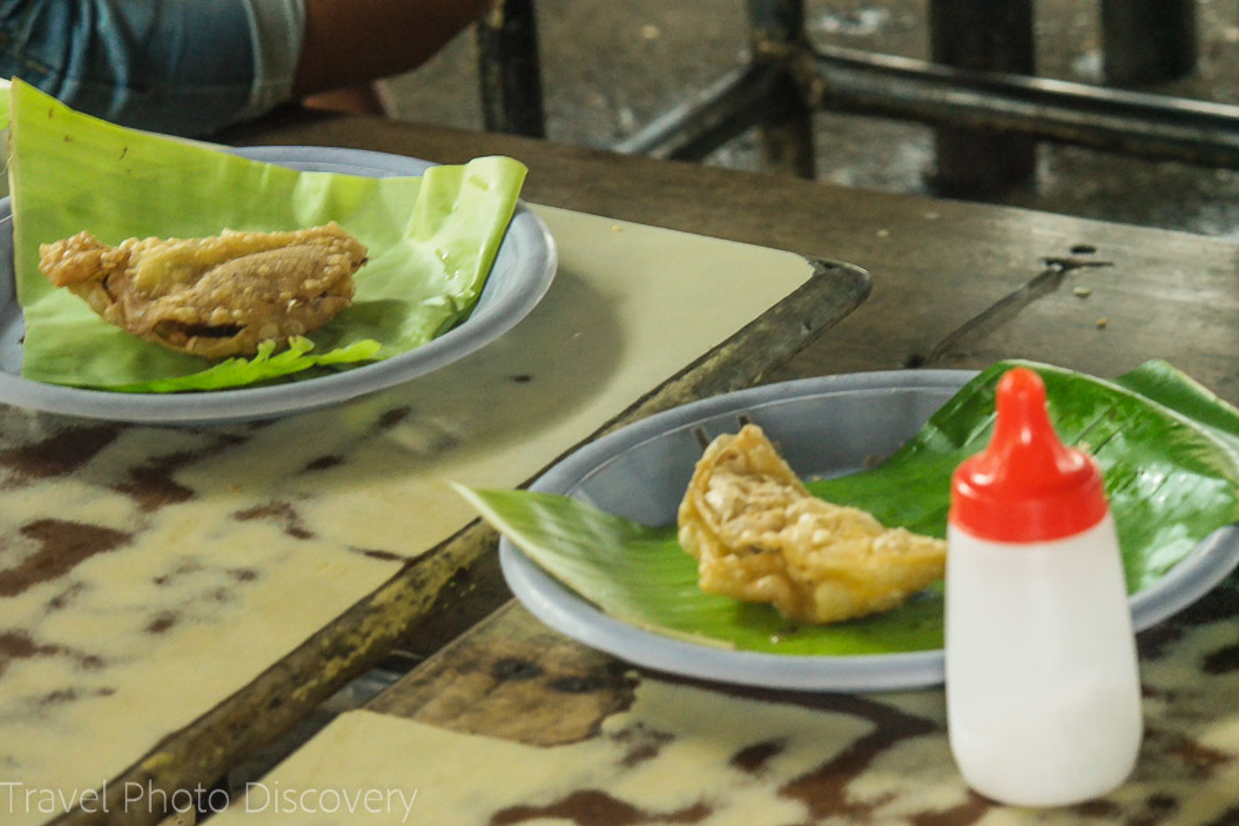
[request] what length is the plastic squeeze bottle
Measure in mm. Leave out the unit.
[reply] 145
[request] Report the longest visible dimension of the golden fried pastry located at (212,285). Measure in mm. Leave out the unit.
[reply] 157
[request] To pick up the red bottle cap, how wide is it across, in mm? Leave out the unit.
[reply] 57
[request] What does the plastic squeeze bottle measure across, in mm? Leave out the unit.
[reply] 61
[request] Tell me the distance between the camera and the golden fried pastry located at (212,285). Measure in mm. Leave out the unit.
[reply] 1170
